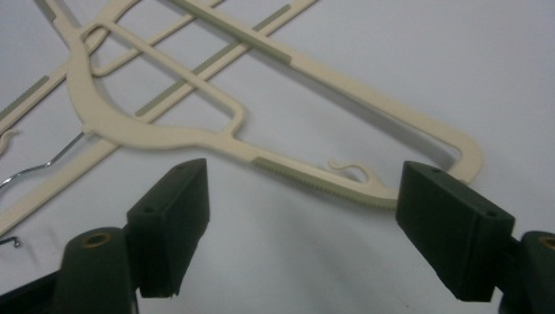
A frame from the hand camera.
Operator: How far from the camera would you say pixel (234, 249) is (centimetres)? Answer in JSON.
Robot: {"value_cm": 15.8}
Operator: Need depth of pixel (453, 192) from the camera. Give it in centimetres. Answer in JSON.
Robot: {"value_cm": 7.5}
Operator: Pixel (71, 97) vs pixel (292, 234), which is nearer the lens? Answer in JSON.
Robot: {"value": "pixel (292, 234)"}
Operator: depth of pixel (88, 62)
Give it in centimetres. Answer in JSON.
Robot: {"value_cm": 20.9}
